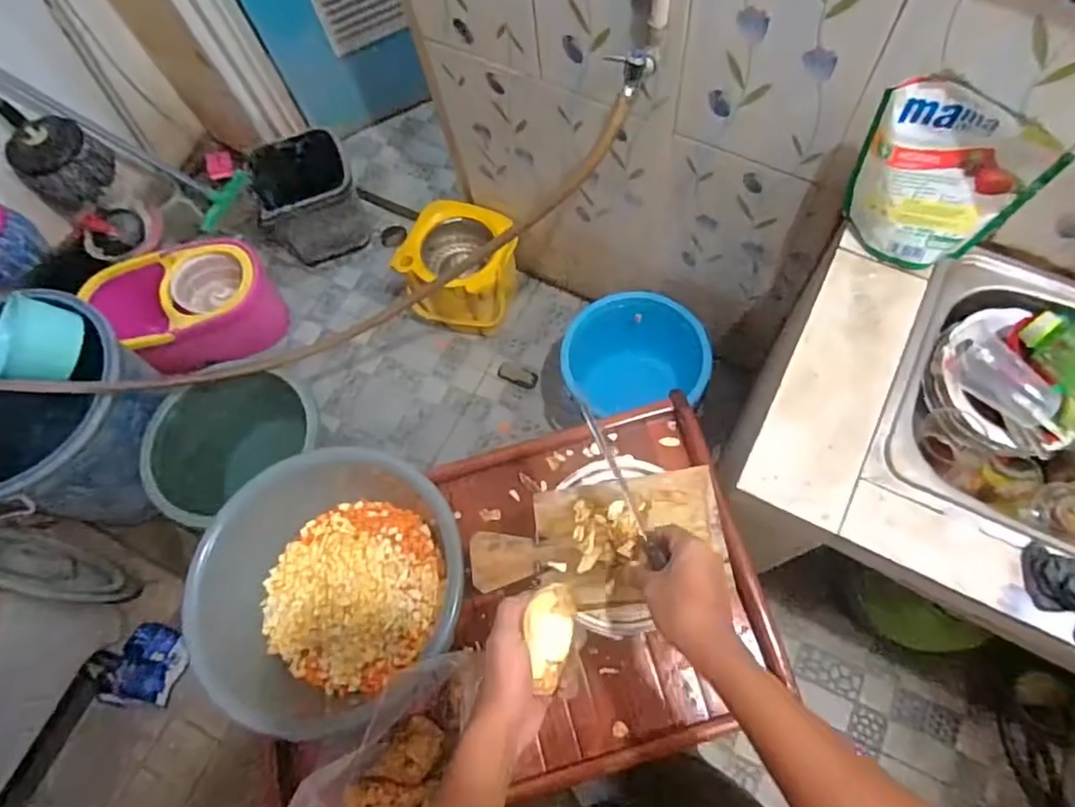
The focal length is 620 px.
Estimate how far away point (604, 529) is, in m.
0.625
